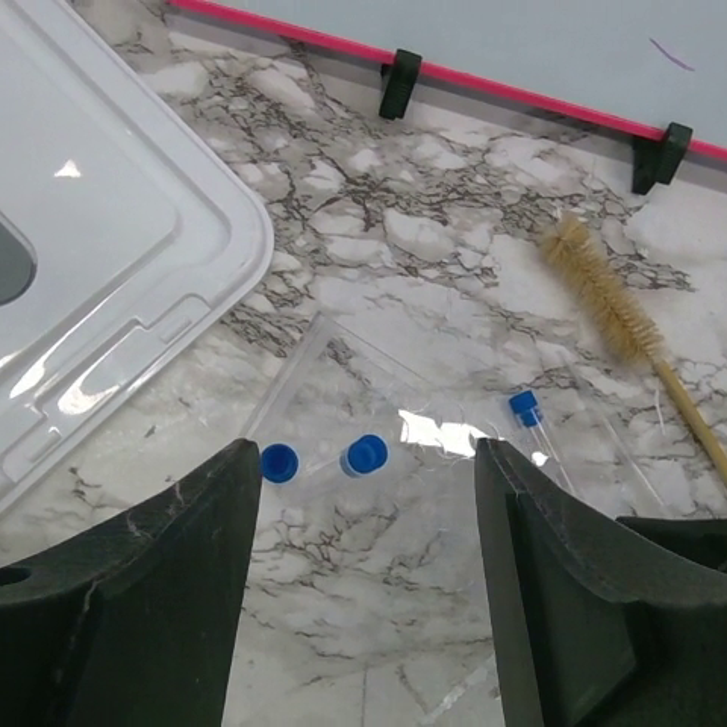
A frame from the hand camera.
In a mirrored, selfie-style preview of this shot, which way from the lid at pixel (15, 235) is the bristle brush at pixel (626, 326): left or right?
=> left
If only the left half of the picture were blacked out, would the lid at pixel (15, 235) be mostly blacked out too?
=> yes
